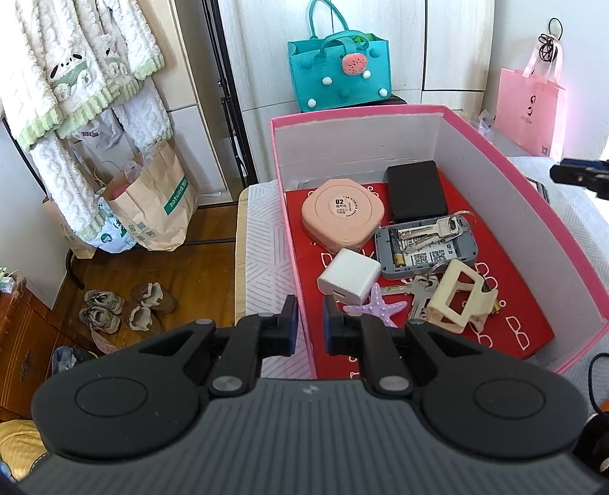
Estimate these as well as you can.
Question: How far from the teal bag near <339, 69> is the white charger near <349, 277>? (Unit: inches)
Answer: 27.5

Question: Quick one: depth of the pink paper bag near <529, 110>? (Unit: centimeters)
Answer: 69.1

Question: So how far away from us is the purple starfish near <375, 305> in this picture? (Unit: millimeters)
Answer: 230

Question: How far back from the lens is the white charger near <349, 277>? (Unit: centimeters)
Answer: 23.8

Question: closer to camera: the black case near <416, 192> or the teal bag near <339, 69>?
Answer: black case

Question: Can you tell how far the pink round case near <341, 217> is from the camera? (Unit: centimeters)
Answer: 27.3

